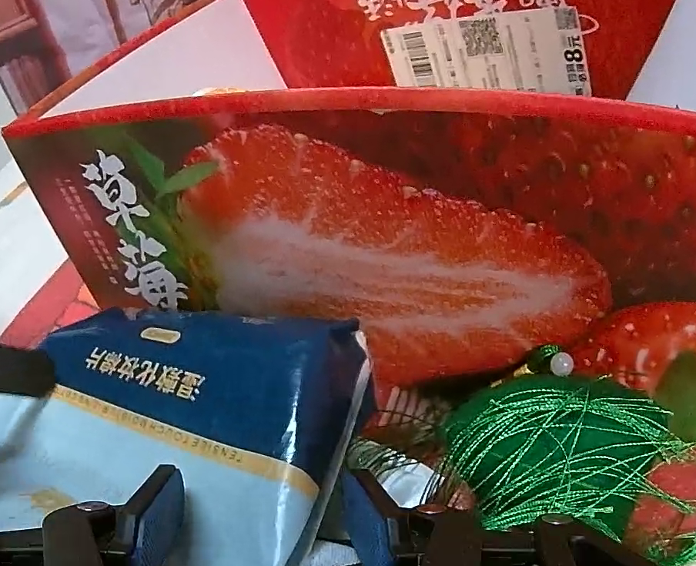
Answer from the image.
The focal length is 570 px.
The difference in camera distance, the white barcode label at <489, 48> minus the spot at <346, 238>, is 15.7 centimetres.
The difference in camera distance, the spot at <634, 530> minus the spot at <671, 227>, is 3.1 centimetres.
The difference in camera distance, the spot at <409, 404> minus the spot at <73, 420>, is 7.2 centimetres.
Between the spot at <446, 554> and the spot at <211, 457>, the lens is nearest to the spot at <446, 554>.
A straight line from the white barcode label at <489, 48> to the spot at <409, 404> would be 24.5 centimetres long.
